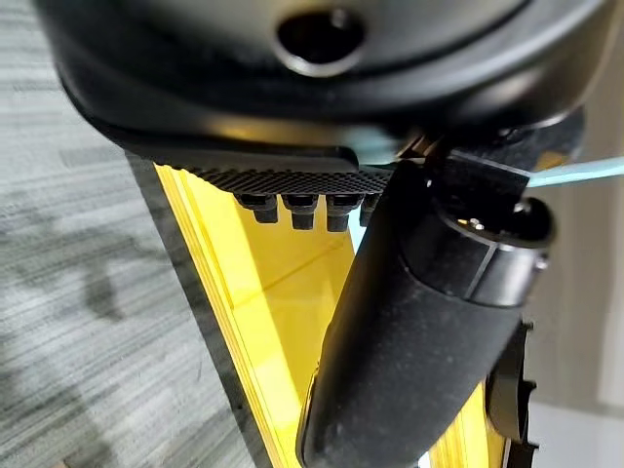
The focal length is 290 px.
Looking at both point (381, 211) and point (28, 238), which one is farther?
point (28, 238)

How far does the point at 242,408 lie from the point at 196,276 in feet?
1.25

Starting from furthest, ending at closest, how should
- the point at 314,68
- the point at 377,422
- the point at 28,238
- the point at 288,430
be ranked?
the point at 288,430
the point at 28,238
the point at 377,422
the point at 314,68

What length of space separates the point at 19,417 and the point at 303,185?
0.66 meters

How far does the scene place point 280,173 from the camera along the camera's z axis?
7.9 cm

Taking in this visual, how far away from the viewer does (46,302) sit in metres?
0.48

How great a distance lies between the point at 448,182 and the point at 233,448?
91.9 centimetres

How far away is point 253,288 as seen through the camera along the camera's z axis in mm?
557

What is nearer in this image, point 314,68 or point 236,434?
point 314,68

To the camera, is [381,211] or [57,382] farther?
[57,382]

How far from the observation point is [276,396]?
0.61 metres

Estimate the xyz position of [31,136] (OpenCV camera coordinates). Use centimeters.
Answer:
(-47.2, -17.5, 46.4)

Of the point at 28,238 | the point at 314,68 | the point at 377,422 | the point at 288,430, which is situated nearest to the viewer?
the point at 314,68

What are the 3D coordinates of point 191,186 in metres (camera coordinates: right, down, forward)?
(-0.212, -0.094, 0.463)

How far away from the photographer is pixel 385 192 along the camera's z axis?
0.07m

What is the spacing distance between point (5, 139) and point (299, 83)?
2.104ft

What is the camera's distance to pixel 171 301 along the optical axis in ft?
2.08

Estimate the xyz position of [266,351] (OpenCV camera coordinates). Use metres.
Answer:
(-0.119, 0.207, 0.583)

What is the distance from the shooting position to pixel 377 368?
0.06 meters

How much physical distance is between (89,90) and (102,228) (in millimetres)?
616

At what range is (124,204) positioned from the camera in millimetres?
566

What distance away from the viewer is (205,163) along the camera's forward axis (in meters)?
0.06

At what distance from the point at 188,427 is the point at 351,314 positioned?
782 millimetres
